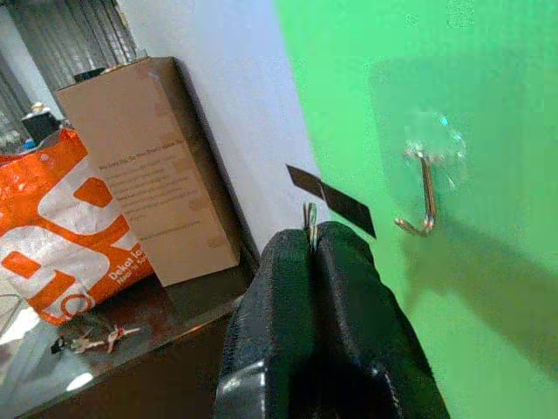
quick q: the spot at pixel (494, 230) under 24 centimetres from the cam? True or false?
true
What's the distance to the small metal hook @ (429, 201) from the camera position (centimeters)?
11.6 centimetres
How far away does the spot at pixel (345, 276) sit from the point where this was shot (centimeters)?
7.0 centimetres
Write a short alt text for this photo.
Robot gripper near a wall-mounted hook
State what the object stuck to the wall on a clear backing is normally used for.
hanging things up
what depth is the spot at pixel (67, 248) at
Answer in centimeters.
64.3 centimetres
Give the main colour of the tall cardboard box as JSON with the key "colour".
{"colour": "brown"}
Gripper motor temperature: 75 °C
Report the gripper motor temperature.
75 °C
